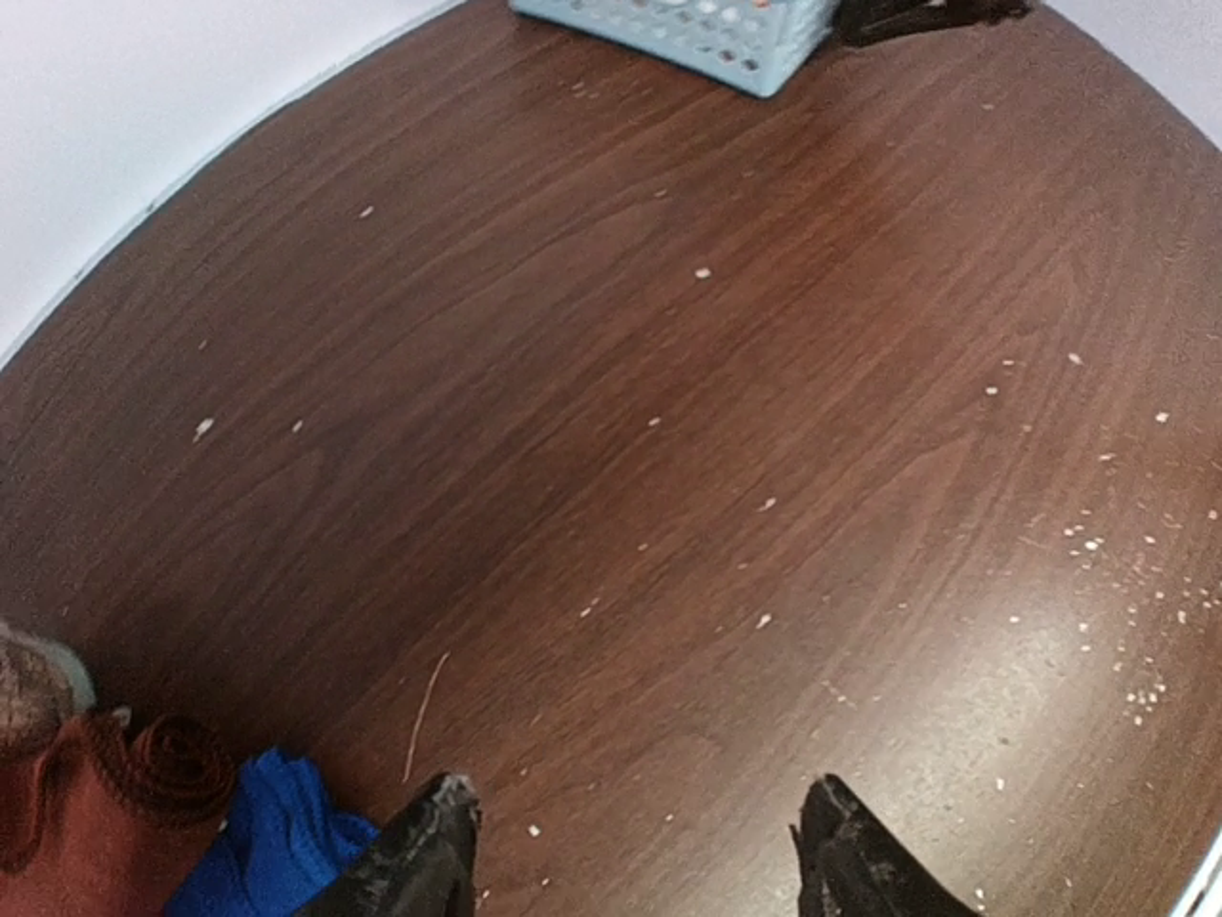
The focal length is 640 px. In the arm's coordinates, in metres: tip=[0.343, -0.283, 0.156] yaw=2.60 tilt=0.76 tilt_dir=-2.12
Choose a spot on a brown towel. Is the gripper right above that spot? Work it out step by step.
Brown towel: at (128, 797)
Where the gripper would land: (630, 742)
Offset right in the picture ~ -0.164 m
Offset up in the picture ~ -0.032 m
Picture right, in the arm's axes = (cos(yaw), sin(yaw)) = (cos(2.60), sin(2.60)) = (-0.857, 0.516)
Picture up, in the arm's axes = (-sin(yaw), cos(yaw)) = (-0.516, -0.857)
Move = offset right * picture right + offset up * picture up = -0.164 * (-0.857, 0.516) + (-0.032) * (-0.516, -0.857) = (0.157, -0.057) m
Goal = tip + move = (0.343, -0.283) + (0.157, -0.057) = (0.500, -0.340) m
Distance to move = sqrt(0.157**2 + (-0.057)**2) = 0.167 m
Lined up (within 0.02 m)? 0.167 >= 0.02, so no
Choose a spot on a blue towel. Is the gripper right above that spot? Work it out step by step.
Blue towel: at (287, 845)
Where the gripper would land: (630, 742)
Offset right in the picture ~ -0.118 m
Offset up in the picture ~ -0.044 m
Picture right, in the arm's axes = (cos(yaw), sin(yaw)) = (cos(2.60), sin(2.60)) = (-0.857, 0.516)
Picture up, in the arm's axes = (-sin(yaw), cos(yaw)) = (-0.516, -0.857)
Move = offset right * picture right + offset up * picture up = -0.118 * (-0.857, 0.516) + (-0.044) * (-0.516, -0.857) = (0.124, -0.023) m
Goal = tip + move = (0.343, -0.283) + (0.124, -0.023) = (0.467, -0.306) m
Distance to move = sqrt(0.124**2 + (-0.023)**2) = 0.126 m
Lined up (within 0.02 m)? 0.126 >= 0.02, so no
